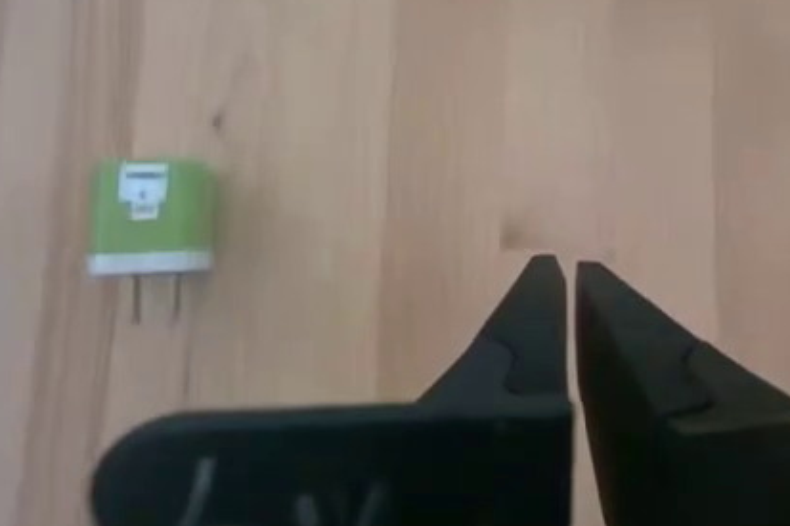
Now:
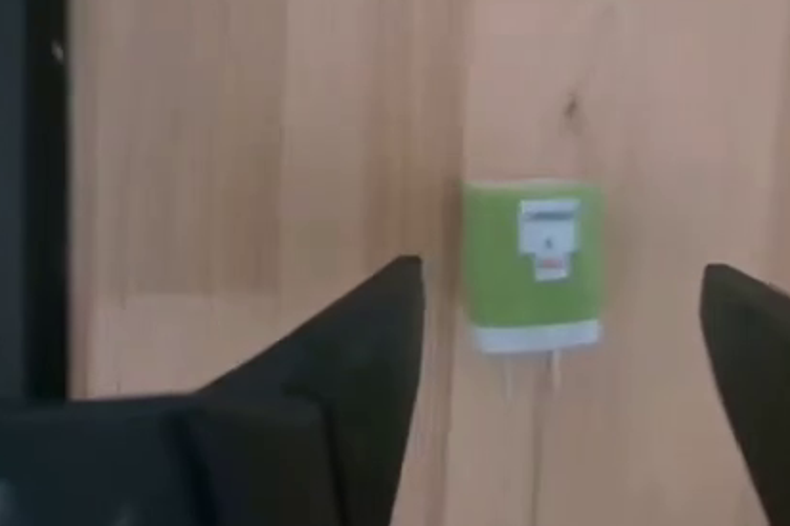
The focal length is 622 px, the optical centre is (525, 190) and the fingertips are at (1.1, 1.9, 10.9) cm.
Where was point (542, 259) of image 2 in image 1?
[137, 205]
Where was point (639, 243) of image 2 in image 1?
[273, 217]
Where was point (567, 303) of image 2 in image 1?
[158, 237]
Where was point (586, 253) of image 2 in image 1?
[172, 201]
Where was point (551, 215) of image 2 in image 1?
[146, 174]
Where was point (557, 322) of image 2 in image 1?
[151, 251]
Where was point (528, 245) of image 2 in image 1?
[126, 195]
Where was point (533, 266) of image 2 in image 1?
[130, 210]
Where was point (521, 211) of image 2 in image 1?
[122, 171]
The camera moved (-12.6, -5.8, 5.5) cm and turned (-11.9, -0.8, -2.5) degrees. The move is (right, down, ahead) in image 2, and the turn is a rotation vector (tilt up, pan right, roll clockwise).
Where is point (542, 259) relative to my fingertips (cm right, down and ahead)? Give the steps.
In image 1: (137, 205)
Lens distortion: small
Corrected for the turn = (137, 205) rotated by (11.9, 0.8, 2.5) degrees = (144, 58)
Shift in x = 144 - 542 = -398 px
Pixels from centre = 144 - 525 = -381 px
Depth = (focal length · move right - pixels from centre · move ahead) / shift = (622 · (-12.6) - (-381) · 5.5) / (-398) = (-7837.2 - (-2095.5)) / (-398) = -5741.7 / (-398) = 14.4 cm
Right of the camera = (x - centre x) · depth / focal length = (542 - 525) · 14.4 / 622 = 0.4 cm
Down from the camera = (y - centre y) · depth / focal length = (259 - 190) · 14.4 / 622 = 1.6 cm
Offset = (right, down, depth) - fingertips = (0.4, 1.6, 14.4) - (1.1, 1.9, 10.9) = (-0.7, -0.3, 3.5) cm
Would the fingertips close on that exact spot? no
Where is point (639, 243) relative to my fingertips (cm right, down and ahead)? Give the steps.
In image 1: (273, 217)
Lens distortion: small
Corrected for the turn = (273, 217) rotated by (11.9, 0.8, 2.5) degrees = (281, 76)
Shift in x = 281 - 639 = -358 px
Pixels from centre = 281 - 525 = -244 px
Depth = (focal length · move right - pixels from centre · move ahead) / shift = (622 · (-12.6) - (-244) · 5.5) / (-358) = (-7837.2 - (-1342)) / (-358) = -6495.2 / (-358) = 18.1 cm
Right of the camera = (x - centre x) · depth / focal length = (639 - 525) · 18.1 / 622 = 3.3 cm
Down from the camera = (y - centre y) · depth / focal length = (243 - 190) · 18.1 / 622 = 1.5 cm
Offset = (right, down, depth) - fingertips = (3.3, 1.5, 18.1) - (1.1, 1.9, 10.9) = (2.2, -0.4, 7.2) cm
Would the fingertips close on that exact spot? no
